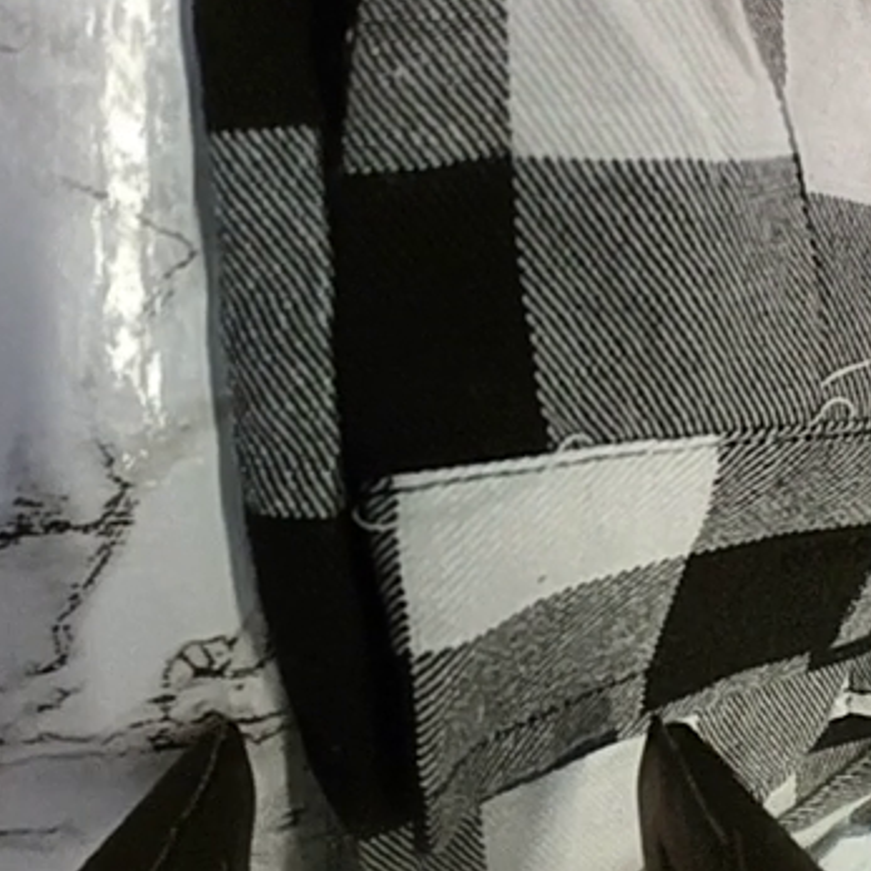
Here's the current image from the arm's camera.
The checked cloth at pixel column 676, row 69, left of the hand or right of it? right
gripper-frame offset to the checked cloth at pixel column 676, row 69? right by 2.3 cm; up by 7.8 cm; forward by 2.1 cm
